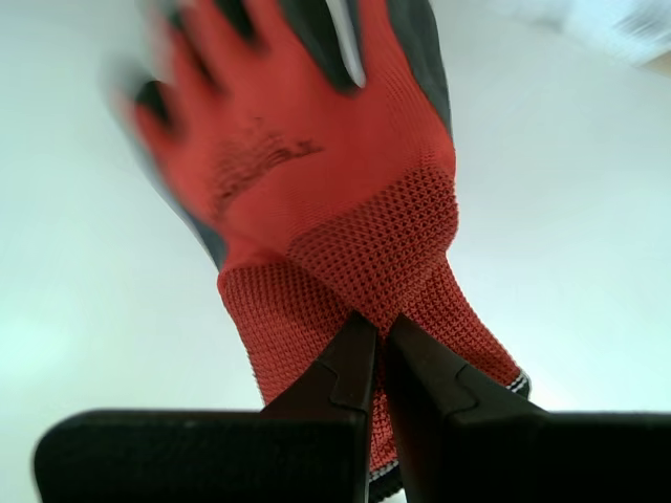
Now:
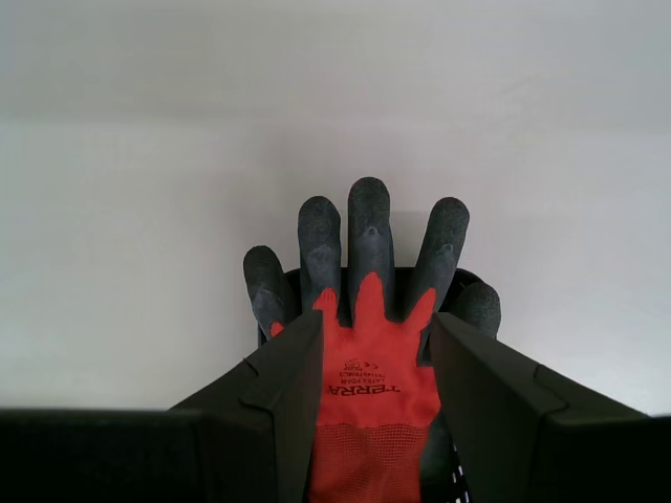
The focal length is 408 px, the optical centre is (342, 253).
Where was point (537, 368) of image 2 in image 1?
on the gripper
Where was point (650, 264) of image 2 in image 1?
out of view
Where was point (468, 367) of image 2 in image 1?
on the gripper
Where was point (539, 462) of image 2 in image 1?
on the gripper
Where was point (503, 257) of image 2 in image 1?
out of view
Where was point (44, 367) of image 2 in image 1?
out of view
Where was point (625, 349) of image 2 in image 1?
out of view
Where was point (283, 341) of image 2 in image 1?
on the gripper
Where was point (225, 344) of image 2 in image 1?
out of view
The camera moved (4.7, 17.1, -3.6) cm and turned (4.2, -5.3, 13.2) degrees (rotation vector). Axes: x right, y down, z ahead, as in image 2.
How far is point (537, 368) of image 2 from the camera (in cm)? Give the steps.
In image 1: it moves with the camera, so can't triangulate
Depth by eye ≈ 7.2 cm
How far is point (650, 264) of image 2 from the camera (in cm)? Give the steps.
In image 1: out of view, so can't triangulate
Depth by eye ≈ 29.3 cm
